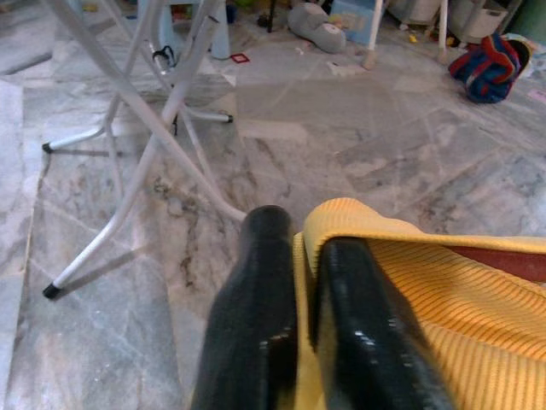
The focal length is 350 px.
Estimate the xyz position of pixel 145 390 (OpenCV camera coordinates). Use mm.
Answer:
(-258, 366, 677)

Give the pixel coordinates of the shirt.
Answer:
(376, 256)

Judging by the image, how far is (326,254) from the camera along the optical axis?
7.2 centimetres

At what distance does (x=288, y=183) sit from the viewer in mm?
1100

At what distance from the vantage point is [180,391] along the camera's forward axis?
68.7cm

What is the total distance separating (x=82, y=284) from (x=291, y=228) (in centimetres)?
85.7

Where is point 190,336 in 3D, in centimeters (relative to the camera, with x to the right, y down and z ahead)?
(-18.9, 29.0, 75.7)

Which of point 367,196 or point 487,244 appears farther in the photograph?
point 367,196

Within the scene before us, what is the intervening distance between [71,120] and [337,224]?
50.14 inches

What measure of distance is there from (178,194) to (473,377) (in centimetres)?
98.5

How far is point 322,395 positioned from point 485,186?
56.06 inches

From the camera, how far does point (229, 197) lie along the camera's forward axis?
3.345 ft

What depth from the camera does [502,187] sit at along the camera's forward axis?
128.0cm

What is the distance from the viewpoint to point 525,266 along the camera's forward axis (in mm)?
92

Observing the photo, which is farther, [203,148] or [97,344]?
[203,148]

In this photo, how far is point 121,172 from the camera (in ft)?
3.334

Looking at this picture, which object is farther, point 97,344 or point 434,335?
point 97,344

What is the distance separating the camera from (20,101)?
3.732ft
